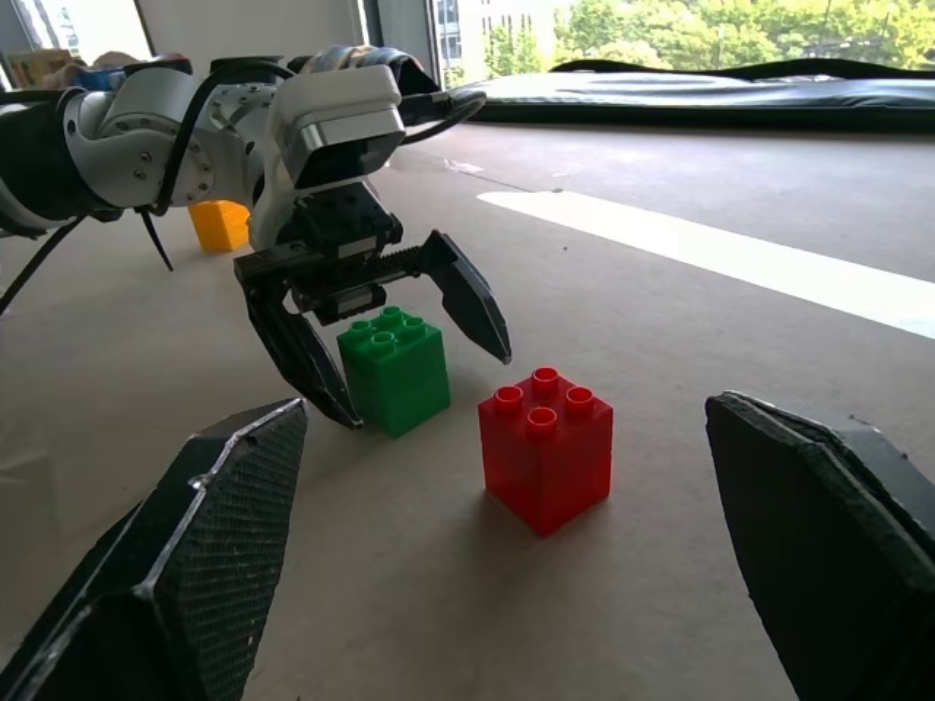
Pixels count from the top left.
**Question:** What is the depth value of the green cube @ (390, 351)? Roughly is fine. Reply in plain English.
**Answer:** Somewhere near 221 millimeters.

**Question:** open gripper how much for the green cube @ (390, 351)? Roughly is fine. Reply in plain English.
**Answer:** It's about 41 millimeters across.

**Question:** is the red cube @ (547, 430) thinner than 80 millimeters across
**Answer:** Yes.

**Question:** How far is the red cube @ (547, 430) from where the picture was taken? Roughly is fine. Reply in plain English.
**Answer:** 166 millimeters, roughly.

